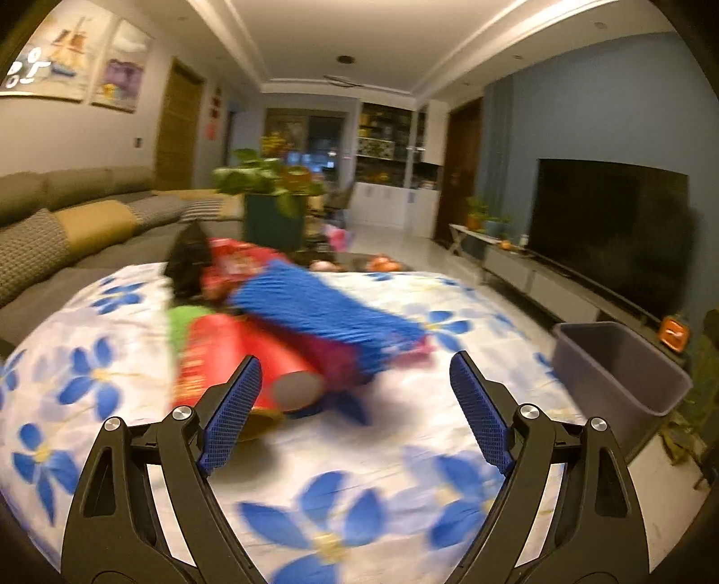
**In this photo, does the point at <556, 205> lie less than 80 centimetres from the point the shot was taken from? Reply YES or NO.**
NO.

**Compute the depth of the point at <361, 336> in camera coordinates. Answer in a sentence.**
The picture puts the point at <361, 336> at a depth of 20.4 centimetres.

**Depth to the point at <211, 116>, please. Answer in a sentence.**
In camera coordinates, the point at <211, 116> has a depth of 300.8 centimetres.

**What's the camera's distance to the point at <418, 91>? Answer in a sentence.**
The camera depth at the point at <418, 91> is 385.9 centimetres.

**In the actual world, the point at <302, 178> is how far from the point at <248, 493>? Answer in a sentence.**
As the crow flies, the point at <302, 178> to the point at <248, 493> is 64.4 centimetres.

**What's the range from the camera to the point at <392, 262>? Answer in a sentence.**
The camera sees the point at <392, 262> at a depth of 98.1 centimetres.

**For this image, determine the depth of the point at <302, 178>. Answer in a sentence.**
From where the picture was taken, the point at <302, 178> is about 62.9 centimetres away.

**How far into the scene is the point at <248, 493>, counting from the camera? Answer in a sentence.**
The distance from the camera to the point at <248, 493> is 13.1 centimetres.

